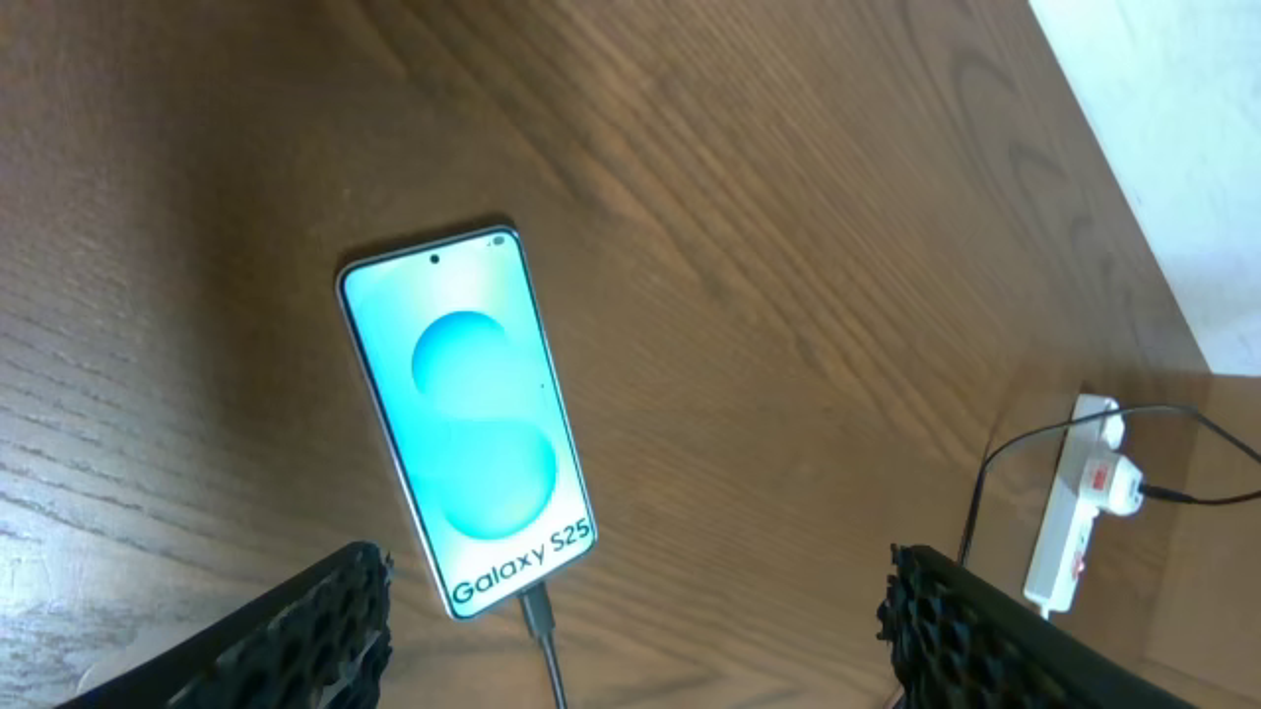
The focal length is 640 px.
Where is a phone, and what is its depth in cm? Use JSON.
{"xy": [440, 308], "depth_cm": 23.3}
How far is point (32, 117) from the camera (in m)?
0.170
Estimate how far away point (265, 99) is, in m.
0.201
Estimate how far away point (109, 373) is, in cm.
18.5
